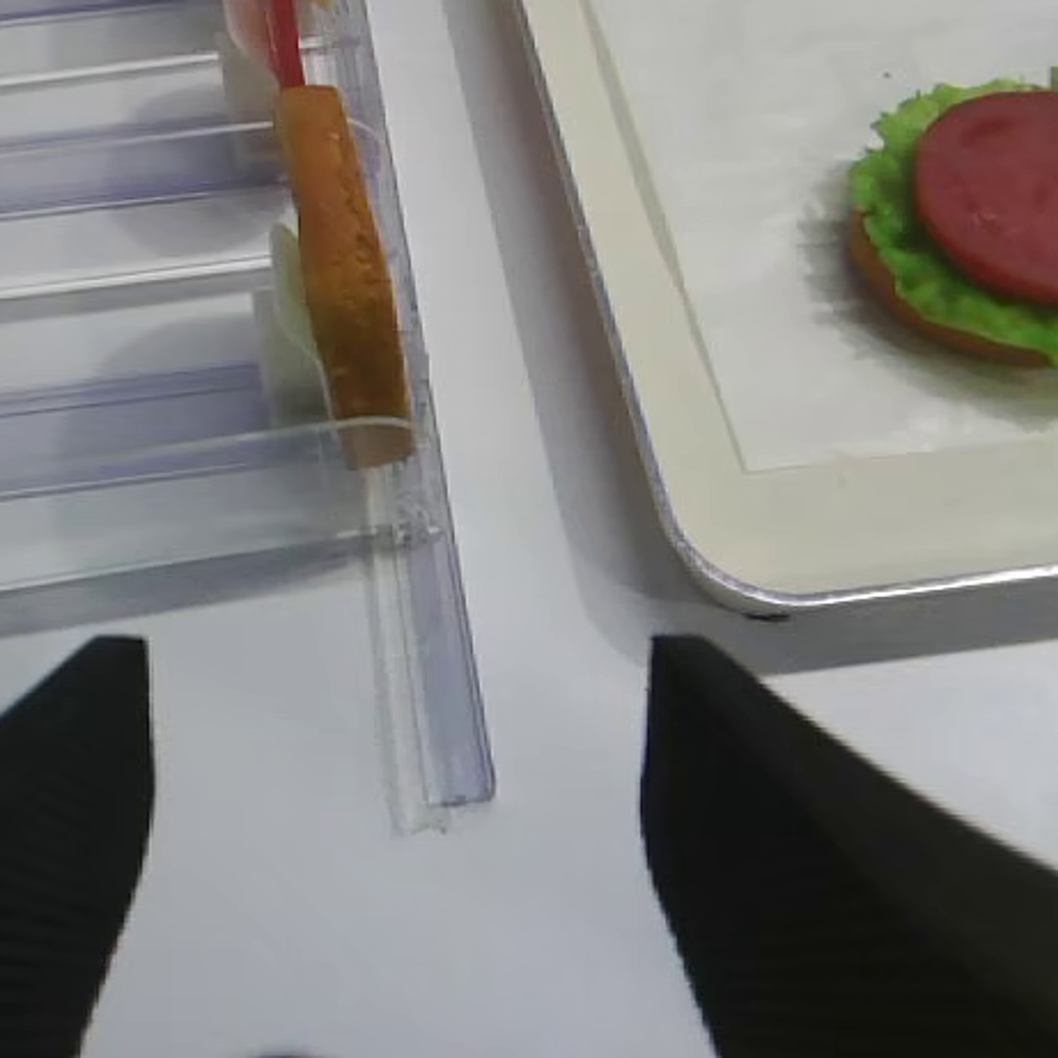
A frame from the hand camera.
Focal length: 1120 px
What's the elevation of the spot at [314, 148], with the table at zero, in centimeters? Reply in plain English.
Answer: Relative to the table, the height of the spot at [314, 148] is 9.7 centimeters.
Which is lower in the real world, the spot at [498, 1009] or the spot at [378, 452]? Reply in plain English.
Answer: The one that's lower is the spot at [498, 1009].
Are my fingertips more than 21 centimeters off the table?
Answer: No
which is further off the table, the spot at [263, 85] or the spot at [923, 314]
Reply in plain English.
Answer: Of the spot at [263, 85] and the spot at [923, 314], the spot at [263, 85] is higher.
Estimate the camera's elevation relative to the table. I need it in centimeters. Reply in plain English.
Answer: The camera is 27.4 centimeters above the table.
